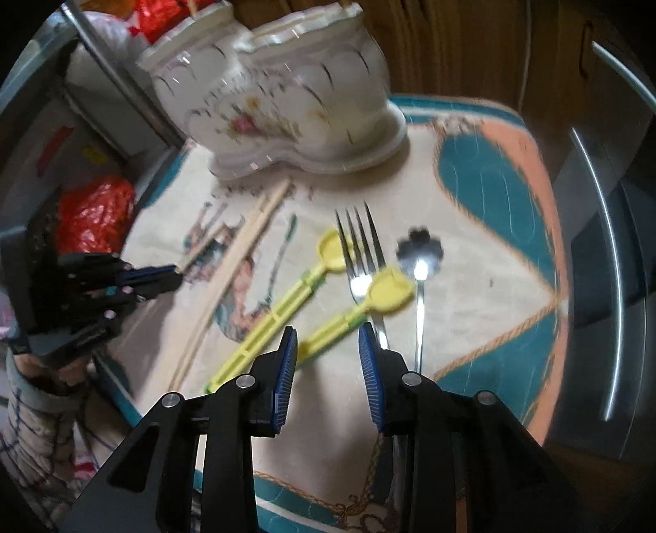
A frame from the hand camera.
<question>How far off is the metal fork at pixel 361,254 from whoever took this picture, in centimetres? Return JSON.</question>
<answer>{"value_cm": 15.4}</answer>
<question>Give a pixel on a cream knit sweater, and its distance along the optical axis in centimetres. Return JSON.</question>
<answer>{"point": null, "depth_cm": null}</answer>
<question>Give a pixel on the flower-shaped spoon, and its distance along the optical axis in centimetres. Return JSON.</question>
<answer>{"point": [420, 263], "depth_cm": 14.0}</answer>
